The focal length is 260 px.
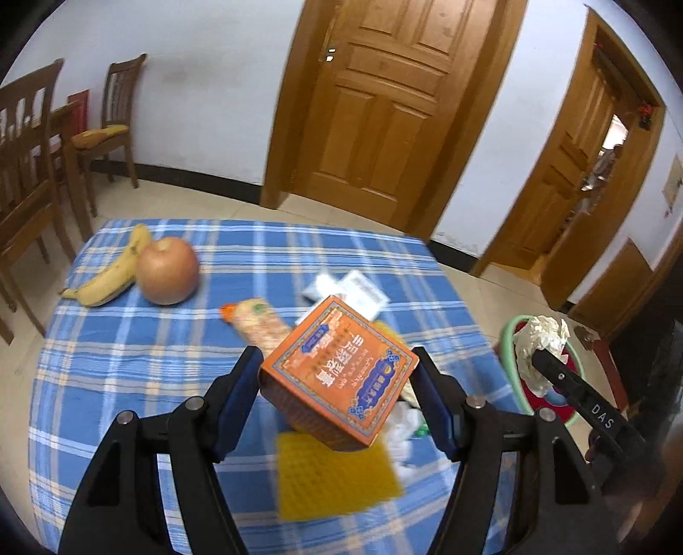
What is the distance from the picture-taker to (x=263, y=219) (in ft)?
4.446

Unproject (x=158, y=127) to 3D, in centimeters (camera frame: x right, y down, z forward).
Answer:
(-109.8, -95.3, 110.9)

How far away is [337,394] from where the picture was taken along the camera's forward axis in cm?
8.7

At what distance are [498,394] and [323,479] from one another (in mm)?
243

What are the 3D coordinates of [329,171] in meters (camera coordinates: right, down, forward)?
(-0.054, -0.663, 1.471)

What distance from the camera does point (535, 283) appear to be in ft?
5.734

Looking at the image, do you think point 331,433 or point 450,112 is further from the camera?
point 450,112

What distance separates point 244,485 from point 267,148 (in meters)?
1.381

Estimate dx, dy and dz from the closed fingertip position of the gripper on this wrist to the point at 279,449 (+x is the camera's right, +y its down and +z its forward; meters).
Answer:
(-0.044, 0.089, 0.034)

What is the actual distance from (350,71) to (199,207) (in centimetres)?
112.4

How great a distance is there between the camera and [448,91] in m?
1.010

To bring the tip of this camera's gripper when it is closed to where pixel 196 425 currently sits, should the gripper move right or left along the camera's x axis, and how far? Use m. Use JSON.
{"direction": "left", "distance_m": 0.041}

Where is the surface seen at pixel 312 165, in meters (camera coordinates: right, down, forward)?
(-0.153, -0.702, 1.456)

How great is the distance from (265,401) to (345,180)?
1477 mm

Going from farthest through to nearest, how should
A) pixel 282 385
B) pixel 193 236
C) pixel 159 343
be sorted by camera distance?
pixel 193 236 > pixel 159 343 > pixel 282 385

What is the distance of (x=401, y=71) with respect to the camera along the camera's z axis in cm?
100.4

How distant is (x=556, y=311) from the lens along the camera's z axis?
1548mm

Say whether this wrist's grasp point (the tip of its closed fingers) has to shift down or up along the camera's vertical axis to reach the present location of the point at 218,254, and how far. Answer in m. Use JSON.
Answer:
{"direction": "up", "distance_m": 0.071}

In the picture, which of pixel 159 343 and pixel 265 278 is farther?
pixel 265 278

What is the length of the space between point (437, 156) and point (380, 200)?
441 millimetres

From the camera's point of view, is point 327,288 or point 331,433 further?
point 327,288

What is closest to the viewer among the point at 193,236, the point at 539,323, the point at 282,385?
the point at 282,385

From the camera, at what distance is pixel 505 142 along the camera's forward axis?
3.121ft

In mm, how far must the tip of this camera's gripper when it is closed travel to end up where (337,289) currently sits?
126

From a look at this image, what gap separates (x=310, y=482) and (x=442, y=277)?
35.8 cm

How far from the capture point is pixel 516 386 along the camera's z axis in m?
0.301

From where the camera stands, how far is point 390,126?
4.012 feet
